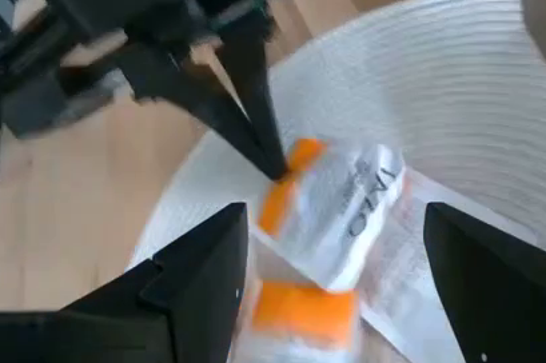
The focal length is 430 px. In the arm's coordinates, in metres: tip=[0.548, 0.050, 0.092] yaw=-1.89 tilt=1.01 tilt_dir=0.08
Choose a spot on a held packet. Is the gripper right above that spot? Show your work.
Held packet: pixel (335, 204)
Going straight down, the gripper lands at: (440, 285)
Error right in the image ≈ -0.042 m
Error up in the image ≈ 0.042 m
Image right, in the arm's axes = (cos(yaw), sin(yaw)) = (cos(-1.89), sin(-1.89)) = (-0.314, -0.949)
Image up, in the arm's axes = (-sin(yaw), cos(yaw)) = (0.949, -0.314)
Move = error right * image right + error up * image up = -0.042 * (-0.314, -0.949) + 0.042 * (0.949, -0.314) = (0.053, 0.027) m
New position = tip + move = (0.548, 0.050) + (0.053, 0.027) = (0.601, 0.077) m
Distance to move = sqrt(0.053^2 + 0.027^2) = 0.059 m
Lined up (within 0.02 m)? 0.059 >= 0.02, so no
